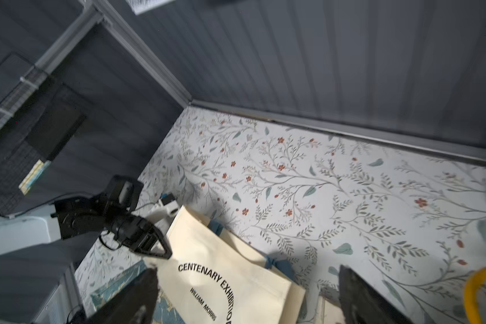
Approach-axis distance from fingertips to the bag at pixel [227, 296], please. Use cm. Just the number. 14.4
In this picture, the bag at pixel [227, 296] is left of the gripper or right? left
